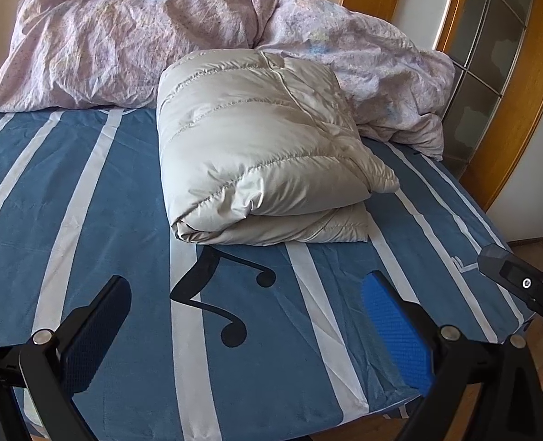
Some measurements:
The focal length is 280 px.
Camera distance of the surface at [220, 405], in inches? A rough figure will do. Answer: 7 inches.
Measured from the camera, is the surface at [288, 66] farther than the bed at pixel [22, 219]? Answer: Yep.
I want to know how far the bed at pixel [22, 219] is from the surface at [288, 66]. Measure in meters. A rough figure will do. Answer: 0.44 meters.
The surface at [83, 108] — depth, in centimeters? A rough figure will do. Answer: 43 centimeters.
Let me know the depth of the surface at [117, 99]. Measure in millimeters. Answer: 437 millimeters.
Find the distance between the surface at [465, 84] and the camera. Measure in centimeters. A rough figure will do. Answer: 109 centimeters.
